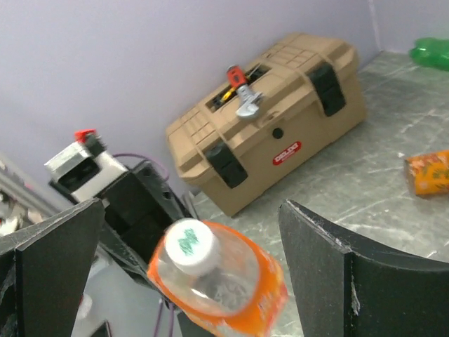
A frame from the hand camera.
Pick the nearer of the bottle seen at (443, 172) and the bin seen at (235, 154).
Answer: bottle
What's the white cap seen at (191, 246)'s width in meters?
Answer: 0.03
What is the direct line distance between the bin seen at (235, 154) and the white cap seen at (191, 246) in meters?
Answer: 0.45
